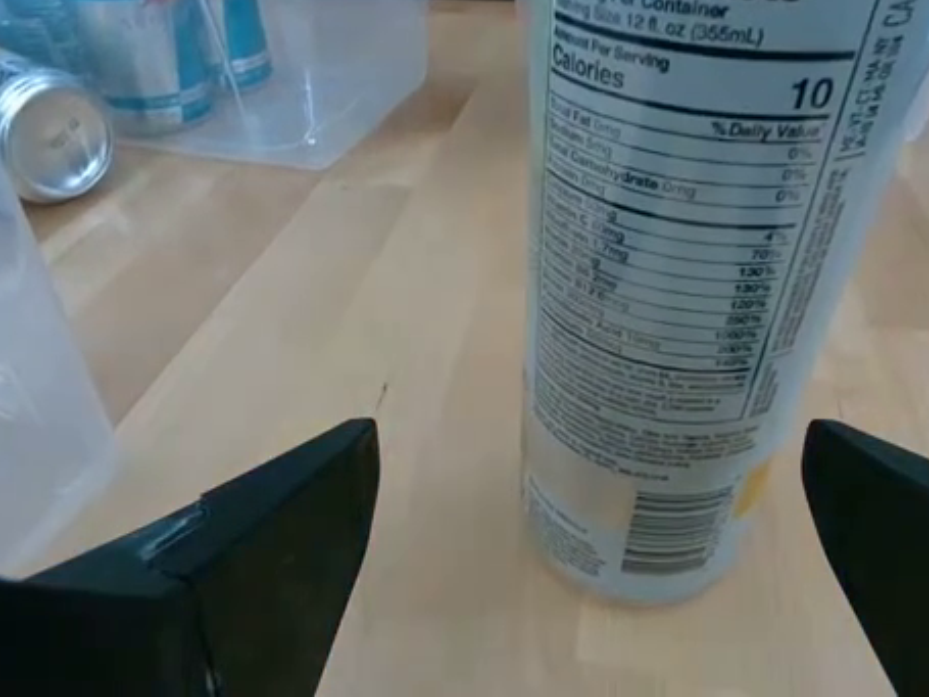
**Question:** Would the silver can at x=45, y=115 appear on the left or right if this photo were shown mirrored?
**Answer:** Right.

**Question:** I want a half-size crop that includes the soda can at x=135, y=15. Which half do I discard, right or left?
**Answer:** Right.

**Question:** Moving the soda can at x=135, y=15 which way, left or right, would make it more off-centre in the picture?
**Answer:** Left.

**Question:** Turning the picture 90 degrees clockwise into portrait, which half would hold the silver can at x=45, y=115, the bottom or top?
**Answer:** Top.

